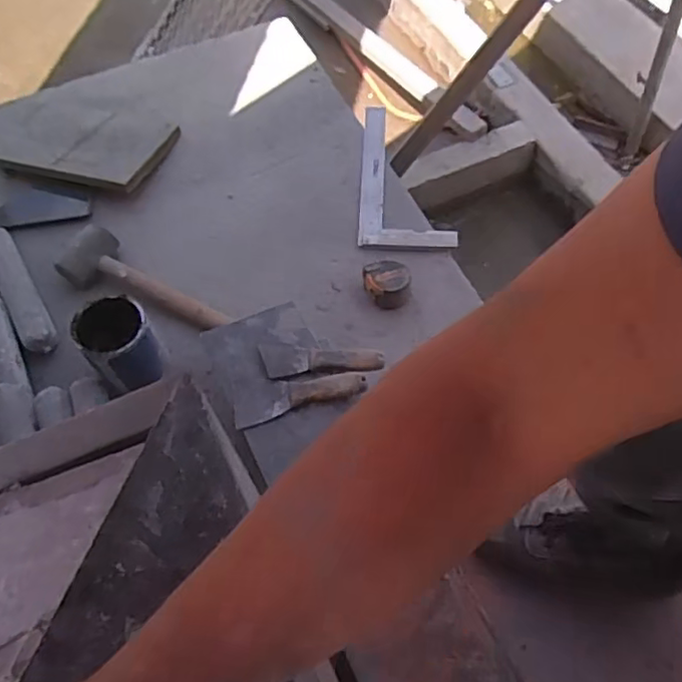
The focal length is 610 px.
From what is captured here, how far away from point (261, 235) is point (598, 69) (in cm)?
200.2

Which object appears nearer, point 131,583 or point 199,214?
point 131,583

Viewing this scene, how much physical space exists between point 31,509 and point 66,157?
0.858 metres

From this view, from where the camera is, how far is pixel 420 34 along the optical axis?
267.6 cm

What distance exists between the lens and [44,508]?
0.449 meters

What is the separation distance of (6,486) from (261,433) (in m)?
0.378

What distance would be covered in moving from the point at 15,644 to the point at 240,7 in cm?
230.8

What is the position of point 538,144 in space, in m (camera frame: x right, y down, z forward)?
(0.669, -0.661, 2.119)

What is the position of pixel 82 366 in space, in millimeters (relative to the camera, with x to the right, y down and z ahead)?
(-392, 40, 941)

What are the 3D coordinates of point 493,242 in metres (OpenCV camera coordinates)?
(0.540, -0.345, 2.183)

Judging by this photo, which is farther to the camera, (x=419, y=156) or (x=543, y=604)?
(x=419, y=156)

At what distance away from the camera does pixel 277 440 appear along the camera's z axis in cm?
80.4

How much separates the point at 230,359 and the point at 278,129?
603 mm

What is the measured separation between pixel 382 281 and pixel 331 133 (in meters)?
0.418

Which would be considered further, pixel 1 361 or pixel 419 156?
pixel 419 156

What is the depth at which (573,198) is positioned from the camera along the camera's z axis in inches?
80.46

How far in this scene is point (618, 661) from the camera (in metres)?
0.731

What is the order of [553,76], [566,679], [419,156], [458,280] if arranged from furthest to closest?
[553,76] > [419,156] > [458,280] > [566,679]

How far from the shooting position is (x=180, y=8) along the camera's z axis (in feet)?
7.665

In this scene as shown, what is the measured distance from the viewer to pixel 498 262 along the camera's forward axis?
2.184 metres

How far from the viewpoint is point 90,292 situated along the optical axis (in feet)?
3.363

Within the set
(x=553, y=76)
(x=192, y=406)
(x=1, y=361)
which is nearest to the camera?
(x=192, y=406)

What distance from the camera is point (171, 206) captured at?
114.0cm
